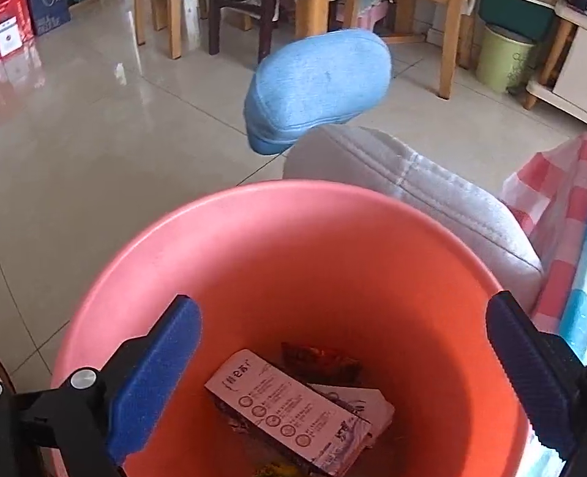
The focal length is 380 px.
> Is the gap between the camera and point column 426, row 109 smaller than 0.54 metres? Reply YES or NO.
NO
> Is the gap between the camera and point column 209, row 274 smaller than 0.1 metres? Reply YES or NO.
NO
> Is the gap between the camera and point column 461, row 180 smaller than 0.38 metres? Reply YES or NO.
YES
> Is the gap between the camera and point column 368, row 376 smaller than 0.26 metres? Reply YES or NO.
NO
